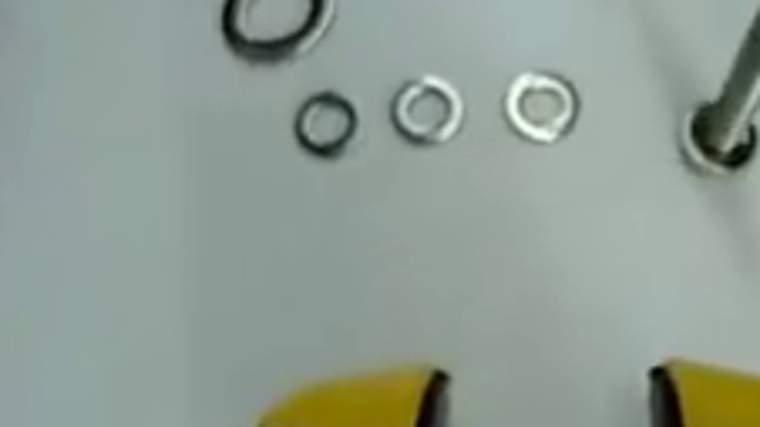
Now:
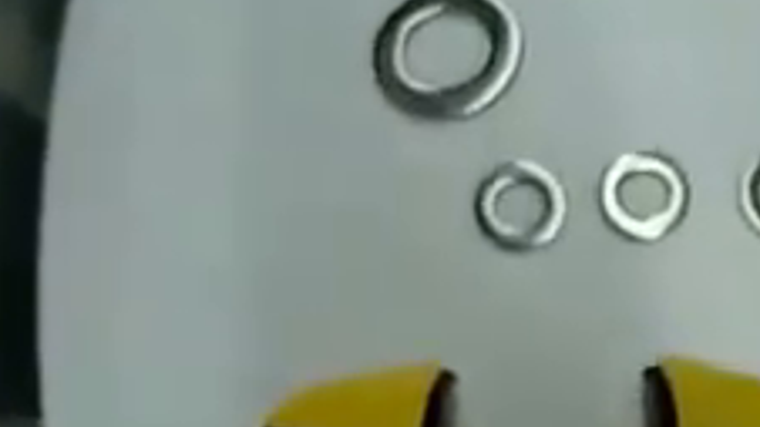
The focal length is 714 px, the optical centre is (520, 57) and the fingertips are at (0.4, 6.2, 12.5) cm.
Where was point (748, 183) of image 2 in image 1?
[515, 98]
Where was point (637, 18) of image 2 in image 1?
out of view
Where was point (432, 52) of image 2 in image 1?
[266, 12]
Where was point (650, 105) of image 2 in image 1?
[436, 42]
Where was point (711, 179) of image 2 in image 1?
[484, 97]
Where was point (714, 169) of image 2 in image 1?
[487, 89]
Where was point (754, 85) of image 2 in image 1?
[526, 24]
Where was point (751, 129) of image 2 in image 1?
[519, 56]
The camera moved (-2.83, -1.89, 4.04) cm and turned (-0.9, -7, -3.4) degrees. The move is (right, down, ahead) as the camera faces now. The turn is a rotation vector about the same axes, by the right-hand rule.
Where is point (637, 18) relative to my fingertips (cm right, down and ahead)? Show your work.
Match in image 1: out of view, so can't triangulate
Depth by eye: about 17.1 cm
Right of the camera = (x - centre x) * depth / focal length = (637 - 520) * 17.1 / 714 = 2.8 cm
Down from the camera = (y - centre y) * depth / focal length = (18 - 57) * 17.1 / 714 = -0.9 cm
Offset = (right, down, depth) - fingertips = (2.8, -0.9, 17.1) - (0.4, 6.2, 12.5) = (2.4, -7.1, 4.6) cm
Between the fingers? no
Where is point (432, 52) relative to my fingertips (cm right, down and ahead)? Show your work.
Match in image 1: (266, 12)
Lens distortion: too large to triangulate
Depth by eye: about 17.2 cm
Right of the camera = (x - centre x) * depth / focal length = (432 - 520) * 17.2 / 714 = -2.1 cm
Down from the camera = (y - centre y) * depth / focal length = (52 - 57) * 17.2 / 714 = -0.1 cm
Offset = (right, down, depth) - fingertips = (-2.1, -0.1, 17.2) - (0.4, 6.2, 12.5) = (-2.5, -6.3, 4.7) cm
Between the fingers? no
